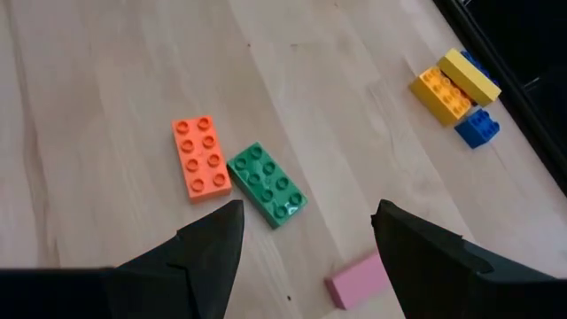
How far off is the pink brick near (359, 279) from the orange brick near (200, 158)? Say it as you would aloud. fifteen centimetres
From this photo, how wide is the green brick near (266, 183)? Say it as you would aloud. three centimetres
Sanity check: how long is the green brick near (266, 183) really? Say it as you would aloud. six centimetres
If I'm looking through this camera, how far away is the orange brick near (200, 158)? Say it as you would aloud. twenty-two centimetres
